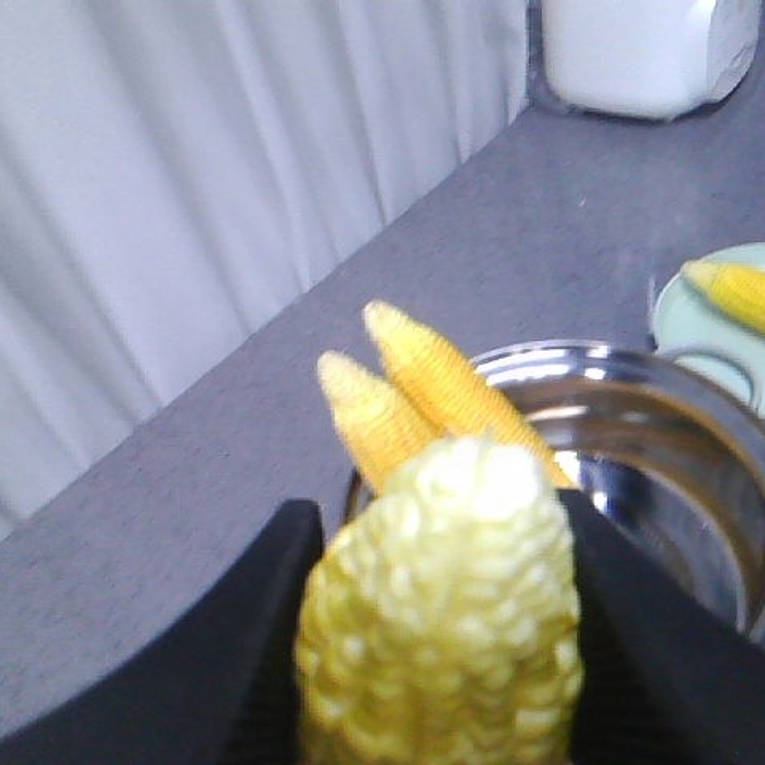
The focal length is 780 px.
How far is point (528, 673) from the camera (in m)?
0.09
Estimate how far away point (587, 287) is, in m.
0.71
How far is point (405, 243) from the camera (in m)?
0.80
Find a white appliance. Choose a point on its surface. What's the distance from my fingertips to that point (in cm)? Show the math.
Where the fingertips would meet: at (431, 543), depth ≈ 12.0 cm
White appliance: at (655, 59), depth ≈ 80.1 cm
Forward = object depth - fingertip depth = 80.1 - 12.0 = 68.1 cm
Right of the fingertips ≈ 22.8 cm
Down from the fingertips ≈ -32.3 cm
Total distance = √(forward² + right² + down²) = √(68.1² + 22.8² + (-32.3)²) = 78.7 cm
